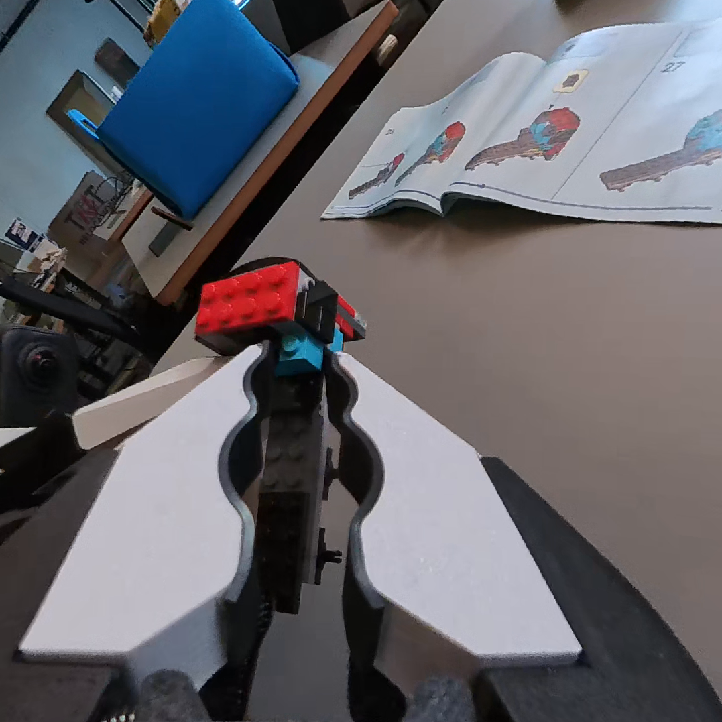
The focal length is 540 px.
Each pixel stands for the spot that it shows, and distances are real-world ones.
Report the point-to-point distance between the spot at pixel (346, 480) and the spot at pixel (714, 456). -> 14 cm
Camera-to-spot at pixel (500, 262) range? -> 32 cm
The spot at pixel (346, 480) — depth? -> 11 cm
